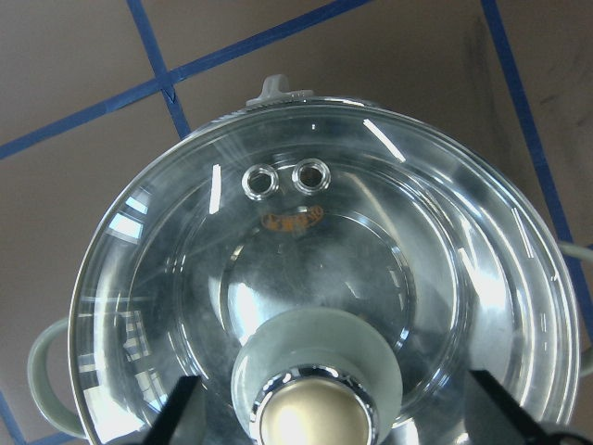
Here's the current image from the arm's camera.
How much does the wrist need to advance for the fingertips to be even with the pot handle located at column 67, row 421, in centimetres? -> 7 centimetres.
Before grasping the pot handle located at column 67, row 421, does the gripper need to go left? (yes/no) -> Yes.
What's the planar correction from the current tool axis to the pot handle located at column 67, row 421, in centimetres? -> Left 14 centimetres, down 6 centimetres.
